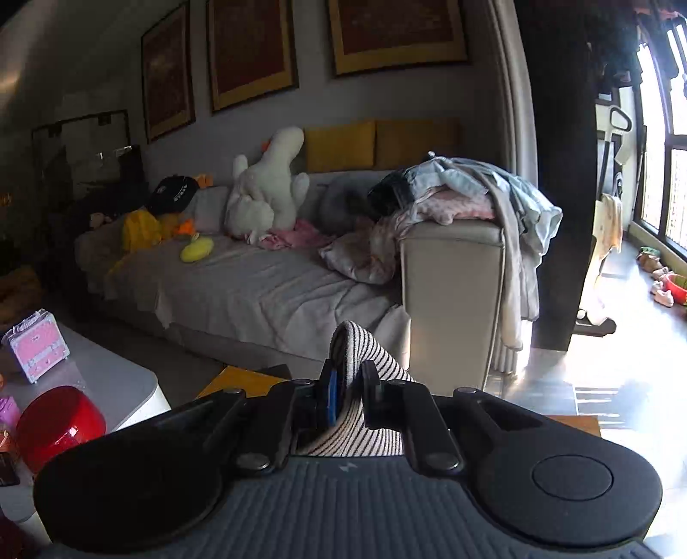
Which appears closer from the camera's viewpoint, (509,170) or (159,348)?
(509,170)

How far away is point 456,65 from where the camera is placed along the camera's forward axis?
3.673 ft

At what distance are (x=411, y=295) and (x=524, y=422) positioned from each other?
27.68 inches

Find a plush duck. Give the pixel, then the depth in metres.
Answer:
[269,189], 1.395 metres

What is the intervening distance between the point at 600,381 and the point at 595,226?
0.688m

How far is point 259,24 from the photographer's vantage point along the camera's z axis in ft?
4.415

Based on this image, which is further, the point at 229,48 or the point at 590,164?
the point at 229,48

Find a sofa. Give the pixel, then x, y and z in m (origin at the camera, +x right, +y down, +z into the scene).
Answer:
[266, 293], at (-0.255, 0.004, 0.999)

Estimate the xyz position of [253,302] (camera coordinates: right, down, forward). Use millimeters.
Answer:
(-302, 34, 1004)

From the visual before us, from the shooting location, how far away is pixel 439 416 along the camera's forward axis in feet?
0.244

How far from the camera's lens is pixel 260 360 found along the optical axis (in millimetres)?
1104

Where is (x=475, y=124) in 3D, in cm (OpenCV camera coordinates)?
(57.6, -74.5, 120.5)

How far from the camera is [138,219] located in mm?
1618

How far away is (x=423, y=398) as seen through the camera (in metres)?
0.086

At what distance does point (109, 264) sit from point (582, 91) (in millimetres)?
2505

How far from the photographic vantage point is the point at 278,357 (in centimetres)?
104.5

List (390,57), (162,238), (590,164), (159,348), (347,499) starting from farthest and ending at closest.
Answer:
1. (162,238)
2. (159,348)
3. (390,57)
4. (590,164)
5. (347,499)

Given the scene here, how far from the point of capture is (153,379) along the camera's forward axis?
66.5cm

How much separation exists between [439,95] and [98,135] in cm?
273.3
